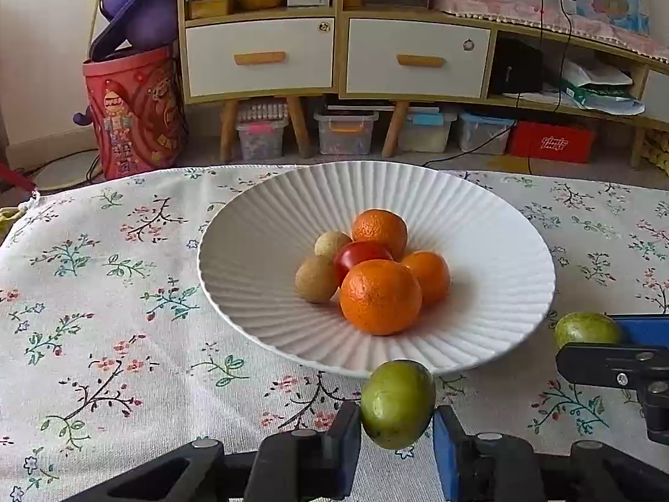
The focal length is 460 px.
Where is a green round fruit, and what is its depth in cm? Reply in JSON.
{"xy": [398, 404], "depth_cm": 14.7}
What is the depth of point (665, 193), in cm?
49.7
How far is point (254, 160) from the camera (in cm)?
113.1
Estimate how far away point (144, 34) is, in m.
0.829
